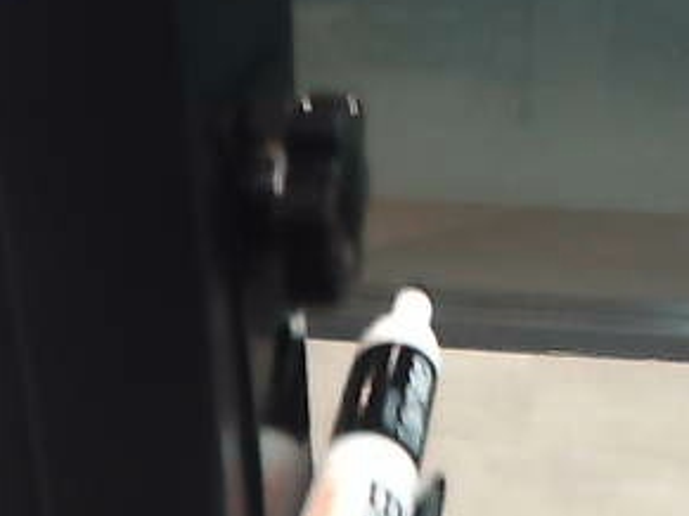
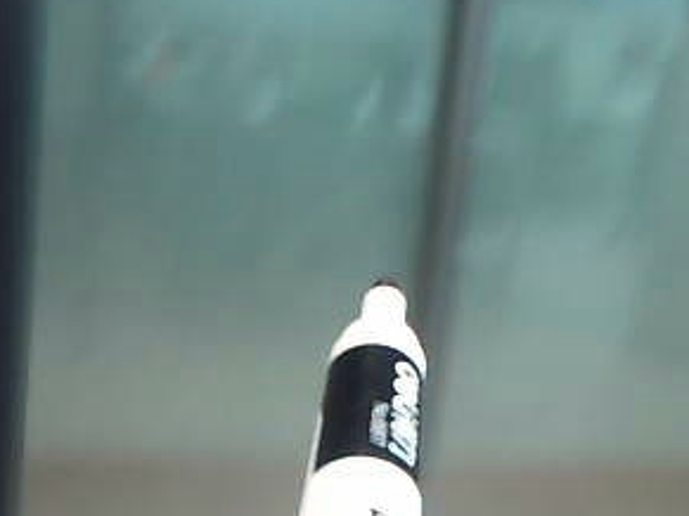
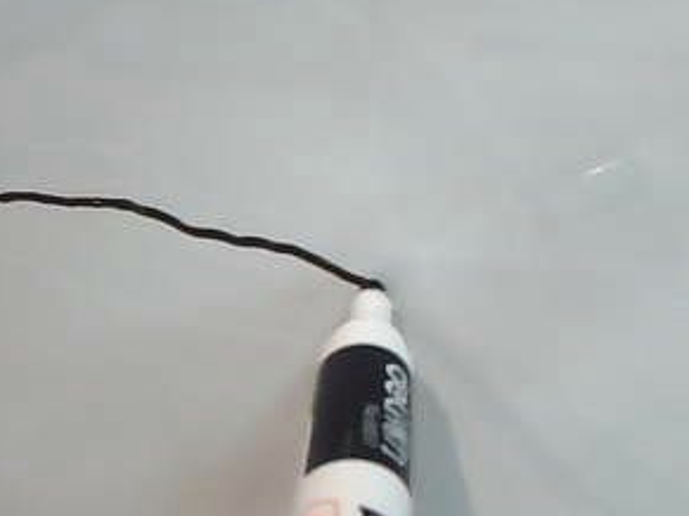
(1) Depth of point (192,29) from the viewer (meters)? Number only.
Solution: 0.18
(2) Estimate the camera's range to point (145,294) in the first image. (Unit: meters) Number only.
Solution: 0.10
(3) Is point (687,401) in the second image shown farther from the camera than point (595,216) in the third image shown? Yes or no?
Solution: yes
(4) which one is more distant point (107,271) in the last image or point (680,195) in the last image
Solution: point (107,271) in the last image
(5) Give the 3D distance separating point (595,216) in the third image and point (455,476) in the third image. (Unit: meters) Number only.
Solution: 0.07
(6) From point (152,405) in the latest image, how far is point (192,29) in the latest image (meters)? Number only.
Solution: 0.09
